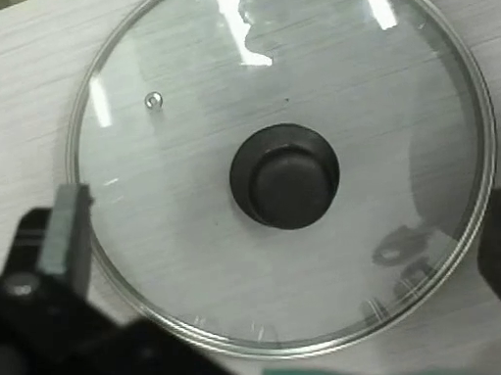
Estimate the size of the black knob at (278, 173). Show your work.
True size ≈ 6.1 cm
Endpoints: (231, 162), (336, 188)
Size in the image = √((336 − 231)² + (188 − 162)²) = 108 px
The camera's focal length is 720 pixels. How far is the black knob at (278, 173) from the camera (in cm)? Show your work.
Depth = focal length × true size / size in the image = 720 × 6.1 / 108 = 40.7 cm
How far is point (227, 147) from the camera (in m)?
0.437
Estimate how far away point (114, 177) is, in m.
0.445
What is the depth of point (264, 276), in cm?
45.4
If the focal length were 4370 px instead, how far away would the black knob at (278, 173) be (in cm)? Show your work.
Depth = focal length × true size / size in the image = 4370 × 6.1 / 108 = 246.8 cm
